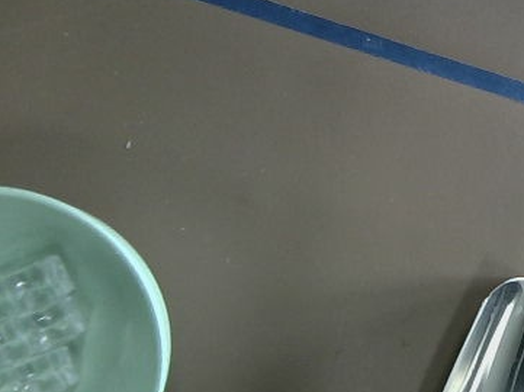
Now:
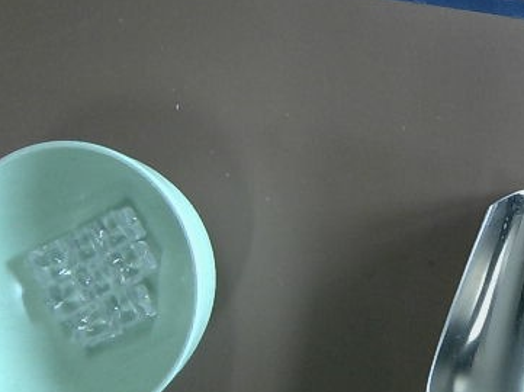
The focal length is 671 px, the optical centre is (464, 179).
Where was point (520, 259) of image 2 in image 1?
[508, 349]
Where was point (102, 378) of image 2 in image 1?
out of view
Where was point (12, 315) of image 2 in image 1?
out of view
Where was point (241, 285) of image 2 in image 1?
[186, 354]
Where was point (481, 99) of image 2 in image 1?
[476, 180]
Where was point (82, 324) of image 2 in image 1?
out of view
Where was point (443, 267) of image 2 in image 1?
[417, 350]
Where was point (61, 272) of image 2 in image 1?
out of view
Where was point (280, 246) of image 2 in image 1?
[238, 314]
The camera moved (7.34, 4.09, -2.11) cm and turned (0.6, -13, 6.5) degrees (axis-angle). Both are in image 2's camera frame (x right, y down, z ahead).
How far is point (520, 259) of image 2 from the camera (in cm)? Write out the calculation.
Match in image 1: (508, 349)
Lens distortion: small
Corrected for the turn = (508, 349) rotated by (-0.6, 13, -6.5) degrees = (687, 349)
Shift in x = 687 - 520 = 167 px
Pixels from centre = 687 - 464 = 223 px
Depth = (focal length * move right - pixels from centre * move ahead) / shift = (671 * 7.34 - 223 * (-2.11)) / 167 = (4925.14 - (-470.53)) / 167 = 5395.67 / 167 = 32.3 cm
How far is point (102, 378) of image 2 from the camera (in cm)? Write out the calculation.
Match in image 1: out of view, so can't triangulate
Depth ~ 34.9 cm
